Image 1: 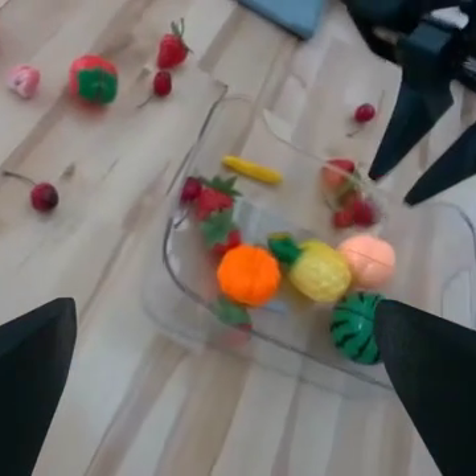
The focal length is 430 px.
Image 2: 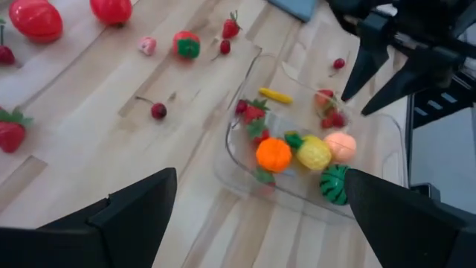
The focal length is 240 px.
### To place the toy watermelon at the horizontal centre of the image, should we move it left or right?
Left.

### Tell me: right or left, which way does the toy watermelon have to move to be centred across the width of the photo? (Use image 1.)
Left.

